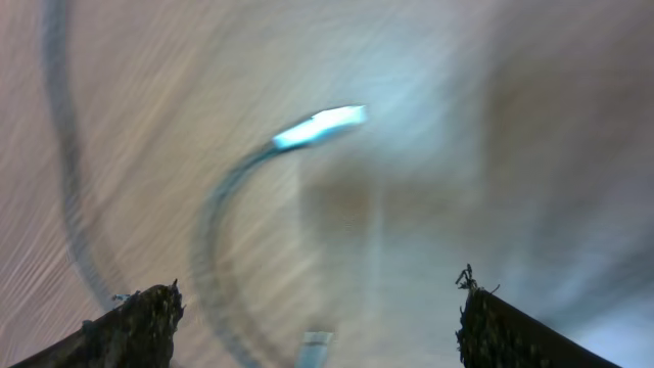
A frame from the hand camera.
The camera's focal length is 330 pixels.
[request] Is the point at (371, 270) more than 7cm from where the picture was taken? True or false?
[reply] true
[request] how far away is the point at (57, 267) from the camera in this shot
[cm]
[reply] 24.9cm
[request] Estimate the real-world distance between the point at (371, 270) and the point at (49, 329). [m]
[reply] 0.286m
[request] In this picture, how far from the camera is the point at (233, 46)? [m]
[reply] 0.158m
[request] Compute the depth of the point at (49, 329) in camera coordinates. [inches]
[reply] 10.7in
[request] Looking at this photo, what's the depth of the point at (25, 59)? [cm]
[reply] 21.4cm
